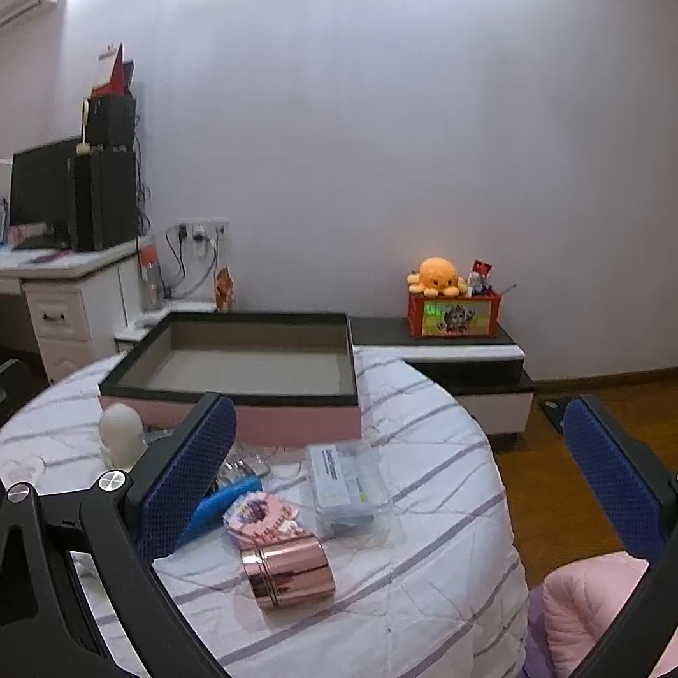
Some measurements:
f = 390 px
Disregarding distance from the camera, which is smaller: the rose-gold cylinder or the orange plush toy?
rose-gold cylinder
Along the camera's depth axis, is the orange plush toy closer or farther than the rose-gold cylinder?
farther
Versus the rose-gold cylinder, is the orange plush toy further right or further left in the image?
right
